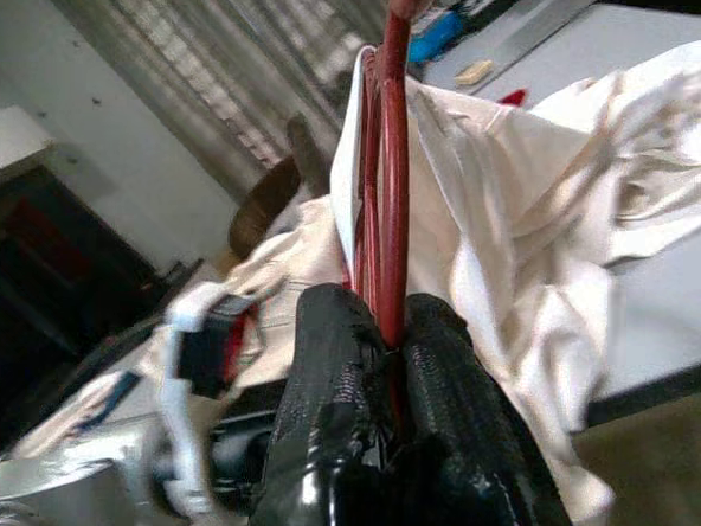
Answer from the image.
pixel 142,525 depth from viewpoint (meters): 0.220
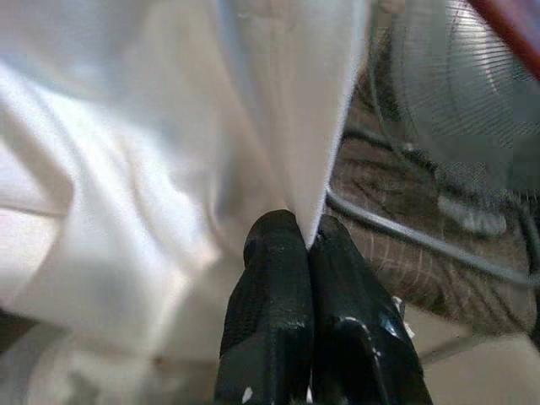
pixel 315,125 depth from viewpoint (meters): 0.070
